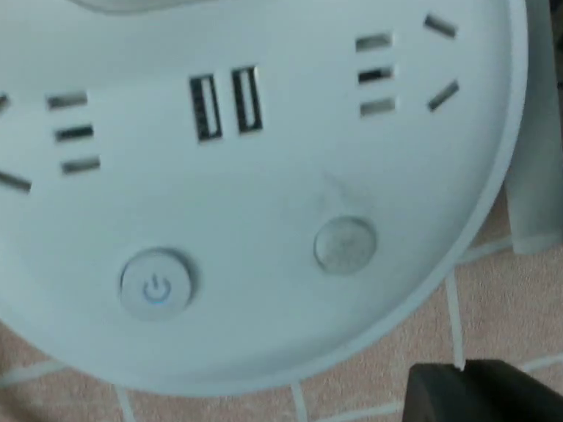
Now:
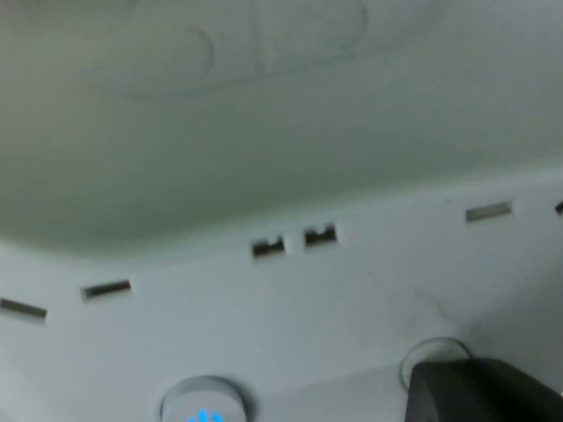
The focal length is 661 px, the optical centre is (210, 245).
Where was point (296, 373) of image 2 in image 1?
[232, 245]
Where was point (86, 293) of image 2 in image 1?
[64, 168]
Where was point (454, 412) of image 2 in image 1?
on the gripper
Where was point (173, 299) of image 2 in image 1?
[134, 175]
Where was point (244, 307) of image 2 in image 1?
[190, 185]
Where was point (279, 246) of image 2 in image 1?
[218, 133]
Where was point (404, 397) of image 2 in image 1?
[320, 269]
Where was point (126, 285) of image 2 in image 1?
[97, 162]
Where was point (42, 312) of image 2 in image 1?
[28, 184]
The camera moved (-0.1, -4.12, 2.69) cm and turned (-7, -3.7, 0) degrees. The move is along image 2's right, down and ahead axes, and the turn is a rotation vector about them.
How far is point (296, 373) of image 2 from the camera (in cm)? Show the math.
Match in image 1: (232, 245)
Lens distortion: small
Without the rotation = (232, 245) rotated by (7, 3.7, 0) degrees = (275, 164)
Parallax in y = 164 - 373 = -209 px
Pixels from centre = 164 - 245 = -81 px
Depth = (focal length × move down - pixels from centre × move ahead) / parallax = (661 × (-4.12) - (-81) × 2.69) / (-209) = (-2723.32 - (-217.89)) / (-209) = -2505.43 / (-209) = 12.0 cm
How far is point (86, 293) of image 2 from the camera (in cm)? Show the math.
Match in image 1: (64, 168)
Lens distortion: small
Without the rotation = (64, 168) rotated by (7, 3.7, 0) degrees = (106, 86)
Parallax in y = 86 - 293 = -207 px
Pixels from centre = 86 - 245 = -159 px
Depth = (focal length × move down - pixels from centre × move ahead) / parallax = (661 × (-4.12) - (-159) × 2.69) / (-207) = (-2723.32 - (-427.71)) / (-207) = -2295.61 / (-207) = 11.1 cm
